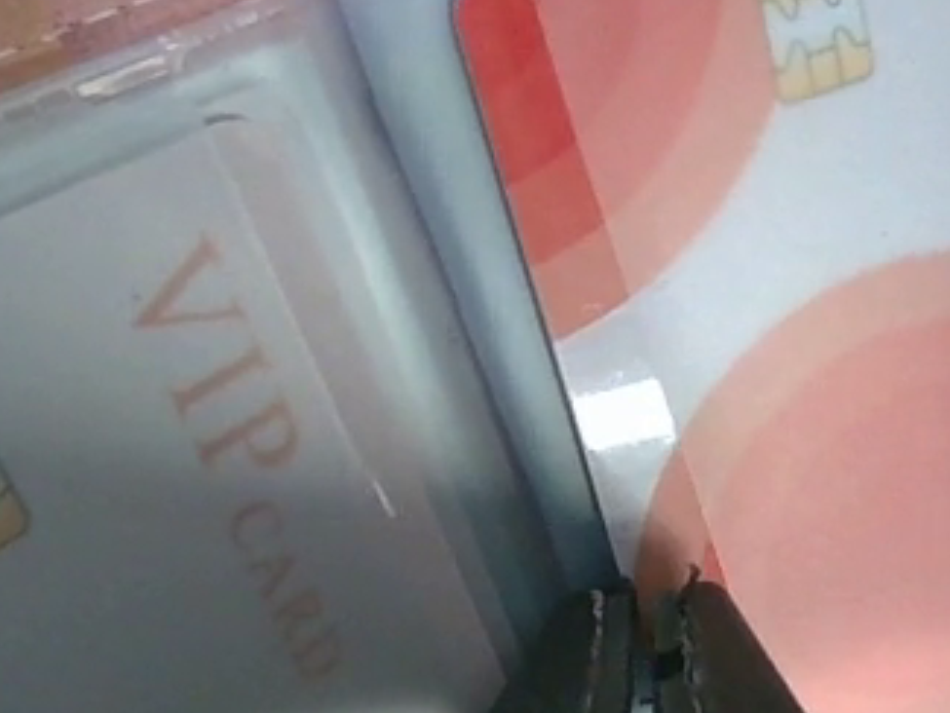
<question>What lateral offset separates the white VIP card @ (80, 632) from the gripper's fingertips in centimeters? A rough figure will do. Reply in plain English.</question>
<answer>It comes to 3 centimeters to the left.</answer>
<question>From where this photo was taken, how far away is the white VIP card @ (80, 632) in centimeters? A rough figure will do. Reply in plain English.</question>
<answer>Roughly 7 centimeters from the viewpoint.</answer>
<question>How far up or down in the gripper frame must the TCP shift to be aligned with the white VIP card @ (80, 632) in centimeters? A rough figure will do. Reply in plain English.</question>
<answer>2 centimeters up relative to the gripper axis.</answer>
